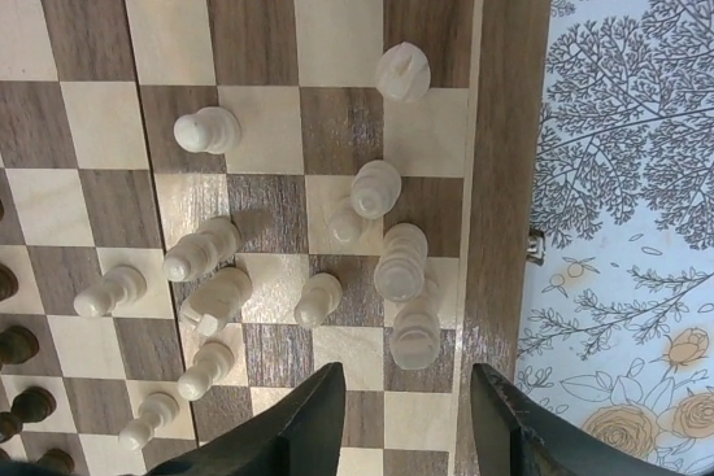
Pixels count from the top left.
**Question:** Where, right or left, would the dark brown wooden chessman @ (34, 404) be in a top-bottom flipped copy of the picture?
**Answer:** left

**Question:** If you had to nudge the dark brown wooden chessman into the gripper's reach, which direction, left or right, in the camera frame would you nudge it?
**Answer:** right

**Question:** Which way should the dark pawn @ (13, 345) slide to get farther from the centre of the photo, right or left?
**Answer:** left

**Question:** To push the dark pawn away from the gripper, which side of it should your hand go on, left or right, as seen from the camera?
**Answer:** right

